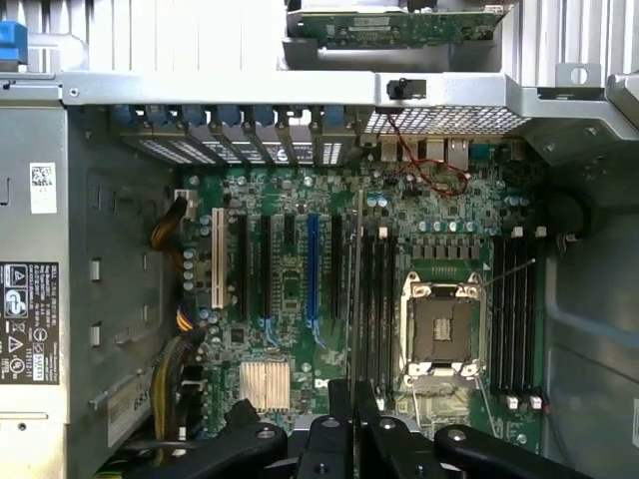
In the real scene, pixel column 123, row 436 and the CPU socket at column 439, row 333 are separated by 10.3 inches, point to point.
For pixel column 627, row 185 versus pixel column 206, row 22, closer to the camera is pixel column 627, row 185.
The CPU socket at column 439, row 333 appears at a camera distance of 13.8 inches.
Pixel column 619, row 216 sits 10.4 inches from the camera.
